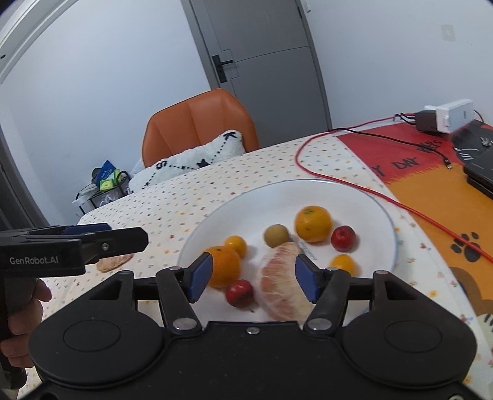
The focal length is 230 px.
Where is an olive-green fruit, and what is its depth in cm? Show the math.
Location: (276, 235)
Edges: (264, 240), (287, 230)
Apparent size = √((287 - 264)² + (240 - 230)²) = 25 px
Actual size ≈ 2.7 cm
Depth = focal length · actual size / apparent size = 230 · 2.7 / 25 = 24.8 cm
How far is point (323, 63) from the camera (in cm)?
147.3
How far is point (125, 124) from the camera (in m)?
1.709
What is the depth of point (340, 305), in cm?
6.5
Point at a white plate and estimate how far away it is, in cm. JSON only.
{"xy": [364, 197], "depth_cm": 21.9}
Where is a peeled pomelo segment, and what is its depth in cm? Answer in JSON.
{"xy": [282, 277], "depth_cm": 18.7}
